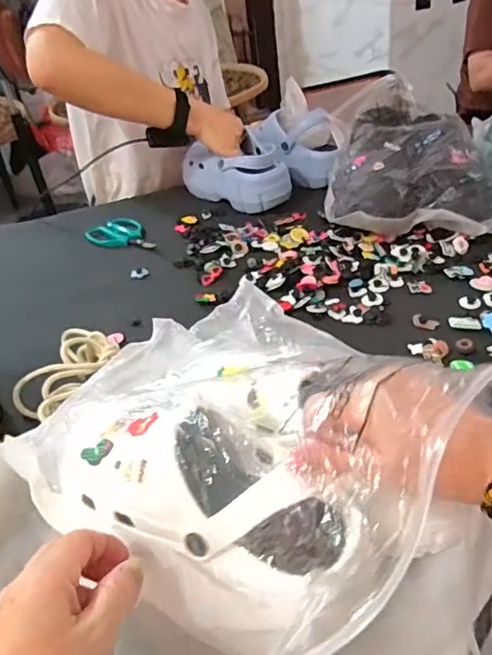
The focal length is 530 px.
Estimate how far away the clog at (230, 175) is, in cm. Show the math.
Opposite edges: (182, 175), (290, 175)
Physical span ~ 19.2 cm
Span in the image = 290 - 182 = 108 px
Distance from the camera = focal length * physical span / span in the image = 530 * 19.2 / 108 = 94.2 cm
